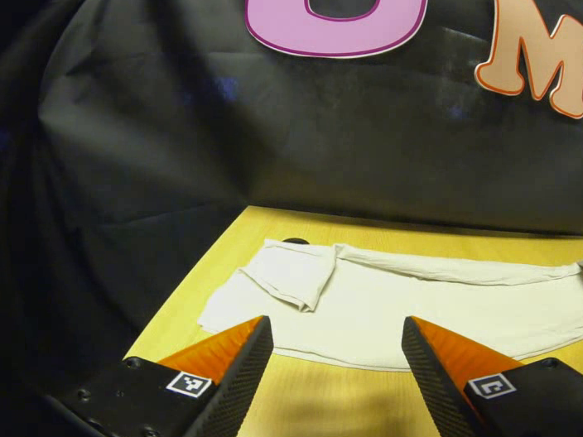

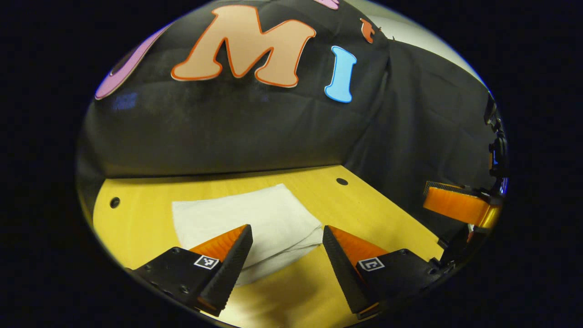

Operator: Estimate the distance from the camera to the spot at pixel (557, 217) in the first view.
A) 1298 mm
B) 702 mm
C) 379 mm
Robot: C
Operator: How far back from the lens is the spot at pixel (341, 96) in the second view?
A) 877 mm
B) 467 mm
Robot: B
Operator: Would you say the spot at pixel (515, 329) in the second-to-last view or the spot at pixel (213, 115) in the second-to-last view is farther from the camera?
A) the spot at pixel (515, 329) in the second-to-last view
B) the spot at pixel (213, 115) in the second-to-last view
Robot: B
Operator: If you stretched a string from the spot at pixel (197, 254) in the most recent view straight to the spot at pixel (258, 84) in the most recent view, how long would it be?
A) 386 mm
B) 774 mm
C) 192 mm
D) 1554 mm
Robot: A
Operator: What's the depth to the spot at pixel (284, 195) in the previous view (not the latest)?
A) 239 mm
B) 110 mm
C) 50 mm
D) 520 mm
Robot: D
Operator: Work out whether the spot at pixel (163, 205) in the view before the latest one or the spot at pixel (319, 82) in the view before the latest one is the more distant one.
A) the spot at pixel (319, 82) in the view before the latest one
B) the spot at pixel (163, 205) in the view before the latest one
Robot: B
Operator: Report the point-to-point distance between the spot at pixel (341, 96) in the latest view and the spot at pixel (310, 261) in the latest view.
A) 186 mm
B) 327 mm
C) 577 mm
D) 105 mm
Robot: C
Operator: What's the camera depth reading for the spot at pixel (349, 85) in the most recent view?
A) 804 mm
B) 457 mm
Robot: B
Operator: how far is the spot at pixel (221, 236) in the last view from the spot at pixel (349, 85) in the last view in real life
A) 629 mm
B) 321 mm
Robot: A
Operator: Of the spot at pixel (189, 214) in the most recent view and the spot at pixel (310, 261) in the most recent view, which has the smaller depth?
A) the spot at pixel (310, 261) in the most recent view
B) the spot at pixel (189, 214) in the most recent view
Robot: A
